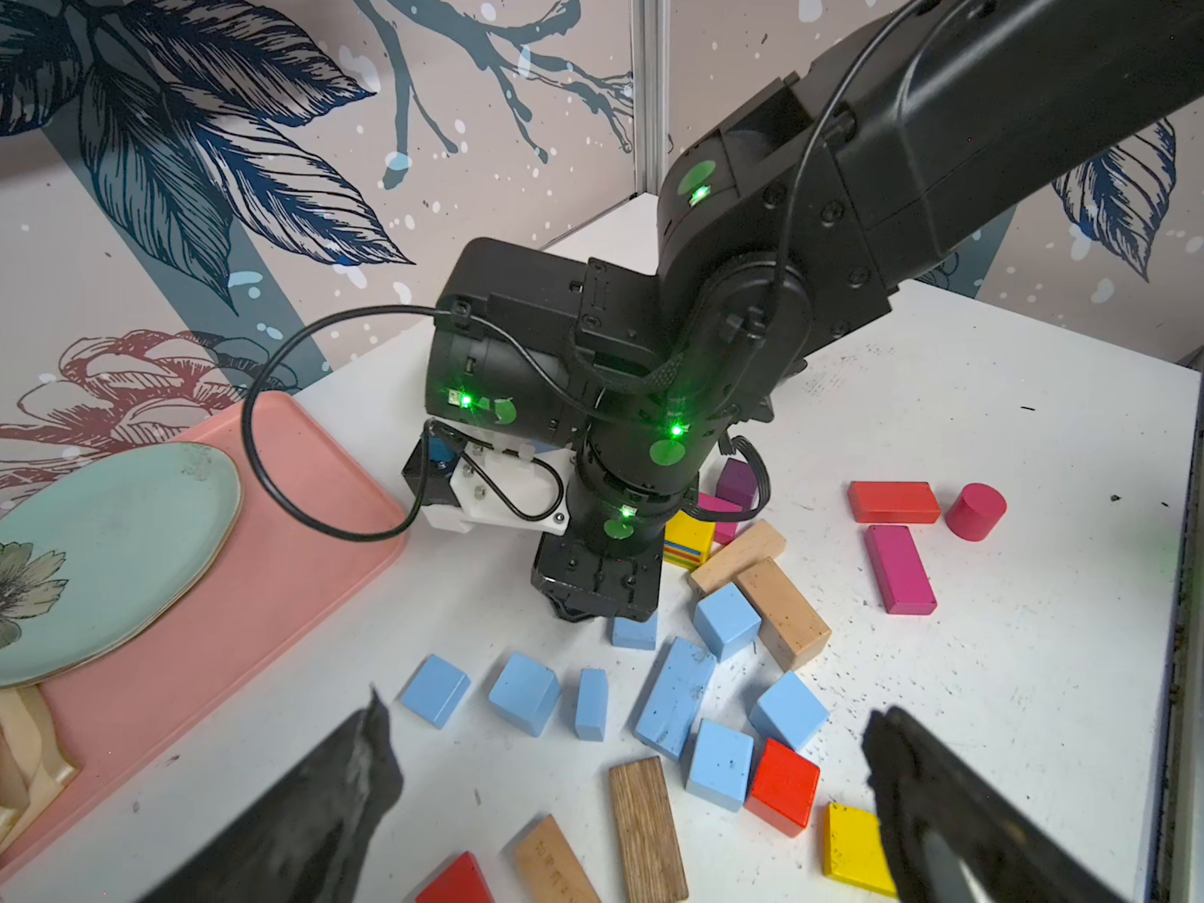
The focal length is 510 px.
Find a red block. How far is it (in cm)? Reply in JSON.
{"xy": [785, 782], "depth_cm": 26.4}
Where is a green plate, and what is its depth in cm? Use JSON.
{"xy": [78, 569], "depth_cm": 38.6}
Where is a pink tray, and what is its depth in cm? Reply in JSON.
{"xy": [284, 575], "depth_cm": 38.5}
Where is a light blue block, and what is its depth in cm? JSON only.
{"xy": [675, 700], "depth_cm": 30.5}
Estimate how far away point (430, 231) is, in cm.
61.4
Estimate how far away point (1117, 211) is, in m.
0.527
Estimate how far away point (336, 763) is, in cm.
7.9
